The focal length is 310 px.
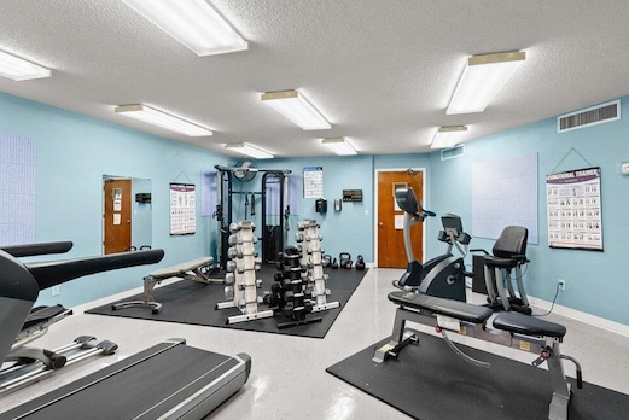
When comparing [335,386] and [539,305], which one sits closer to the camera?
[335,386]

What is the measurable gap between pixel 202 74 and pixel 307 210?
4754 mm

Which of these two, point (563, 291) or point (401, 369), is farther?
point (563, 291)

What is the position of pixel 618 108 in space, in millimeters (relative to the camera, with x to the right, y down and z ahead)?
(3239, -1088, 3102)

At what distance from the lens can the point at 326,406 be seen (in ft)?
6.97

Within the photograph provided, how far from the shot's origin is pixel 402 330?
286 cm

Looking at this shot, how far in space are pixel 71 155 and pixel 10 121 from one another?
0.70m

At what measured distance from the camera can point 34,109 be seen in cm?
362

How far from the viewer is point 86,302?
164 inches

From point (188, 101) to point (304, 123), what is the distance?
4.70ft

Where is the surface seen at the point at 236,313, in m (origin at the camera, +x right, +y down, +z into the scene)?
(-0.98, 1.30, 4.00)

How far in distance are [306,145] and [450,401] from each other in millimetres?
4603

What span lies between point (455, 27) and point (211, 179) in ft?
18.9

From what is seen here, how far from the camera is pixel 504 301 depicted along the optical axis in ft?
12.3

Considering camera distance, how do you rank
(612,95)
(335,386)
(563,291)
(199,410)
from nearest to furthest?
(199,410), (335,386), (612,95), (563,291)

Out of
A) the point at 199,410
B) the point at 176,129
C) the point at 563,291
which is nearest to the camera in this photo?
the point at 199,410

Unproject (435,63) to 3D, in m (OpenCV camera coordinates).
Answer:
(1.00, -1.22, 2.47)

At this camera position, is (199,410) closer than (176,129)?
Yes

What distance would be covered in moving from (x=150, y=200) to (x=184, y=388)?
3944 mm

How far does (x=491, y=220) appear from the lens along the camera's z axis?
4.81 metres

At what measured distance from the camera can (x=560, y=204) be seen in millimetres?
3714

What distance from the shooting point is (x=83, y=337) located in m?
3.01

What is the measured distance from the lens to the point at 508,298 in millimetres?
3930
